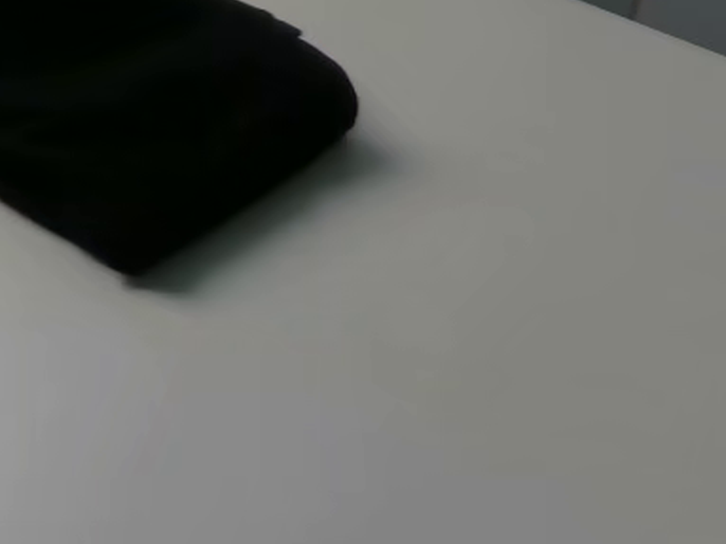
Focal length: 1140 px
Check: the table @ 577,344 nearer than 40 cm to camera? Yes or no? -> no
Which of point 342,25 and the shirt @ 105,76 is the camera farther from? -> point 342,25
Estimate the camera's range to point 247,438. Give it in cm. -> 44.9 cm
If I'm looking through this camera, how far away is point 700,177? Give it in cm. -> 58.0 cm
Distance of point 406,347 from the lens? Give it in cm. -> 48.7 cm
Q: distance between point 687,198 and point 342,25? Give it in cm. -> 22.1 cm
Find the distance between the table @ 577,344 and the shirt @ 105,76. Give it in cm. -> 25.6 cm
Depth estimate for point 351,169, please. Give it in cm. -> 56.8 cm
